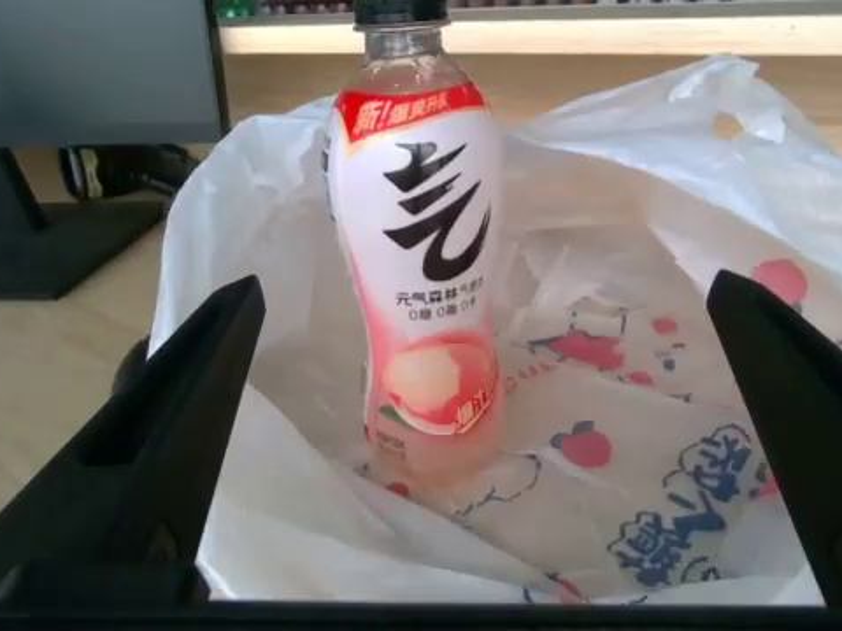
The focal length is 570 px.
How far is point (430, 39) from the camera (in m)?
0.170
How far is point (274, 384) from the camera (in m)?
0.268
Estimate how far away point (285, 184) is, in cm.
25.2
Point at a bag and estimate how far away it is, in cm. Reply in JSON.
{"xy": [655, 502], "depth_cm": 23.4}
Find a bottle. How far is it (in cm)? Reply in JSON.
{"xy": [413, 134], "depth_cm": 16.7}
